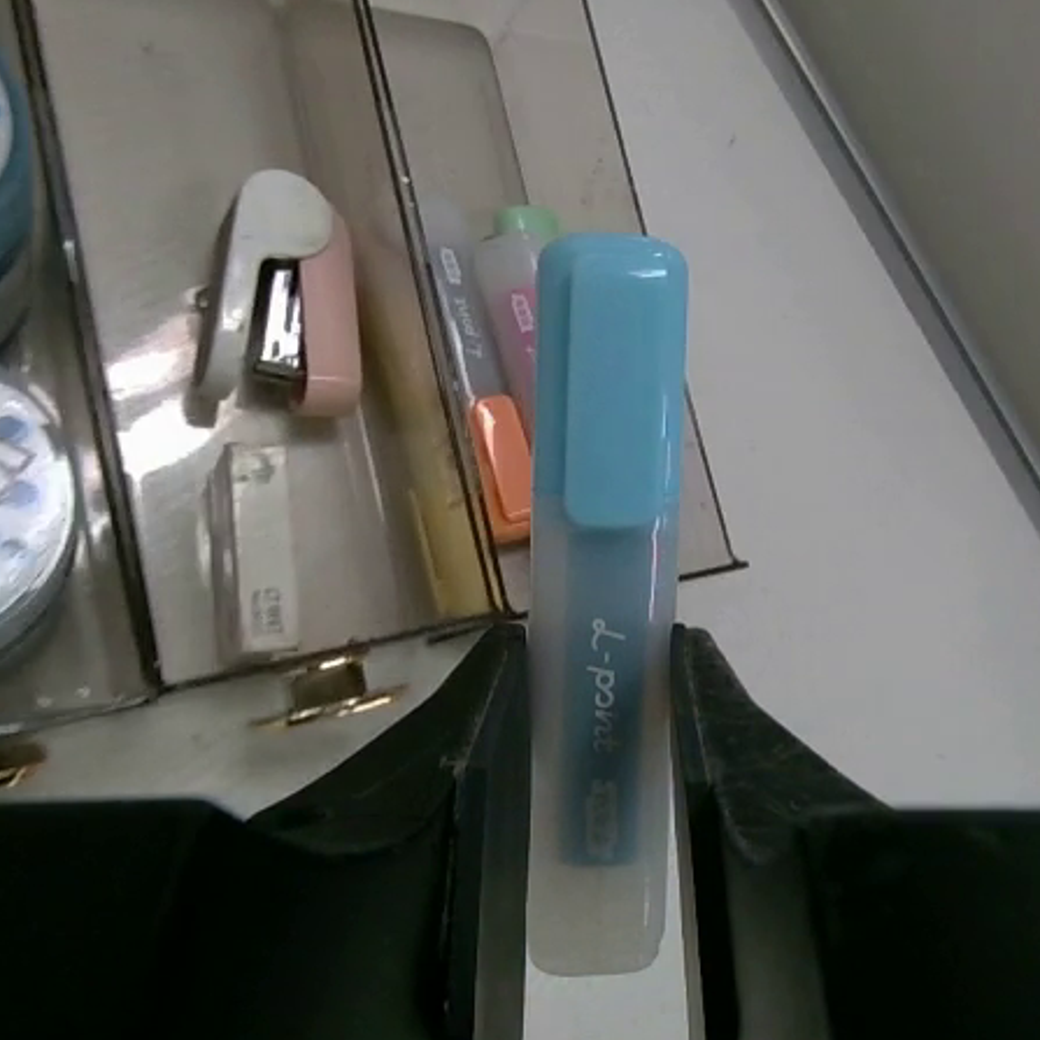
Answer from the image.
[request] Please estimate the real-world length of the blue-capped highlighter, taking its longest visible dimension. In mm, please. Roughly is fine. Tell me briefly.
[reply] close to 113 mm
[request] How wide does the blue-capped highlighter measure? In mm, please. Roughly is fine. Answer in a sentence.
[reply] That'd be about 21 mm.
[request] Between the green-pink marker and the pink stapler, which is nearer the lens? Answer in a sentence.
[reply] The pink stapler is the nearer one.
